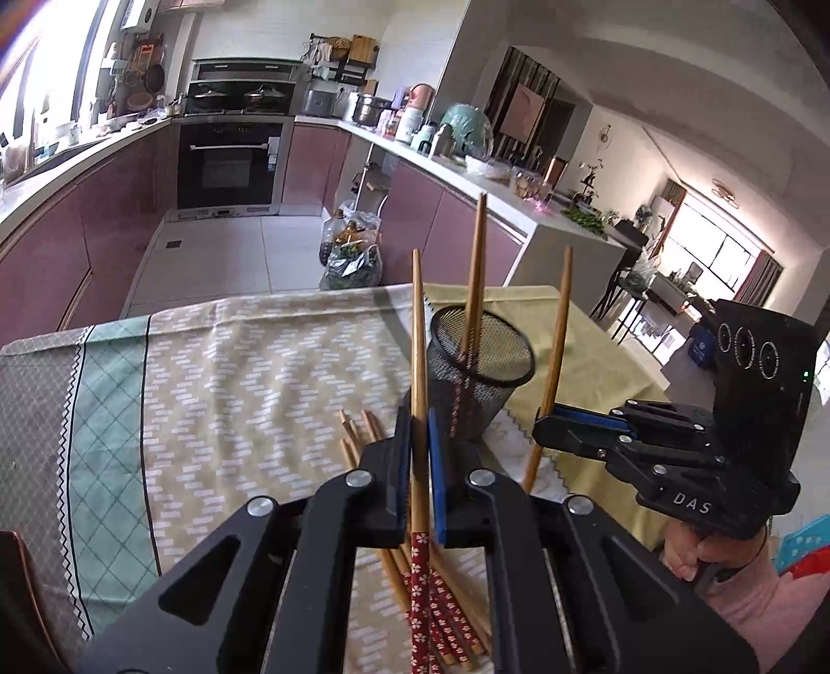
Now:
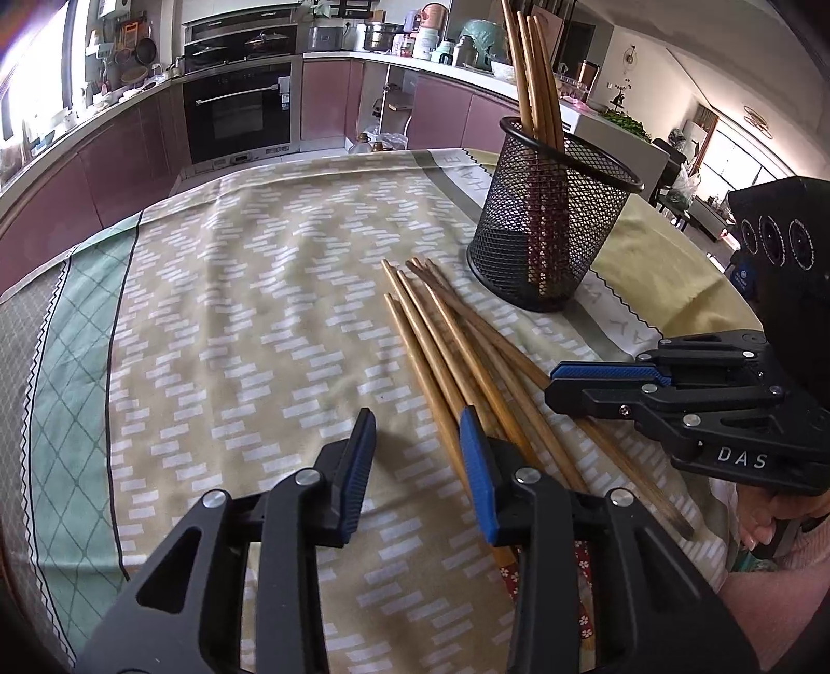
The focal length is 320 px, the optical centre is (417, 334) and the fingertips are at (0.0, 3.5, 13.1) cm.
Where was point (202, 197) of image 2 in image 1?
[201, 319]
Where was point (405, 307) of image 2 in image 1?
[353, 449]
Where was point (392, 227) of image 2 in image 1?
[349, 377]
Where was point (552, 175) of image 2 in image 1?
[458, 379]
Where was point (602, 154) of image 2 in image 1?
[514, 335]
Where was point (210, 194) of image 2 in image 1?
[208, 319]
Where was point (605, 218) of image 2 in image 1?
[497, 401]
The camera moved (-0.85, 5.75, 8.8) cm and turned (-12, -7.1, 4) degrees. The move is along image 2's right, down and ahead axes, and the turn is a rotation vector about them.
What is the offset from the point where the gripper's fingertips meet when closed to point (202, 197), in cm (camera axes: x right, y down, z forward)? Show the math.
Same point in image 1: (201, 319)
Lens distortion: too large to triangulate
Depth by eye: about 21.1 cm
Right of the camera: about -18.6 cm
Down from the camera: about -11.9 cm
Offset = (right, down, depth) - fingertips = (-18.6, -11.9, 21.1) - (0.0, 3.5, 13.1) = (-18.6, -15.4, 8.0) cm
If I closed now, would that point be between the fingertips? no
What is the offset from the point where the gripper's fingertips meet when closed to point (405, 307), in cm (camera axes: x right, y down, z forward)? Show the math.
Same point in image 1: (353, 449)
Lens distortion: too large to triangulate
Depth by eye: about 17.2 cm
Right of the camera = (x - centre x) * depth / focal length = (405 - 417) * 17.2 / 320 = -0.6 cm
Down from the camera = (y - centre y) * depth / focal length = (307 - 334) * 17.2 / 320 = -1.5 cm
Offset = (right, down, depth) - fingertips = (-0.6, -1.5, 17.2) - (0.0, 3.5, 13.1) = (-0.6, -5.0, 4.1) cm
If I closed now, would that point be between the fingertips? no
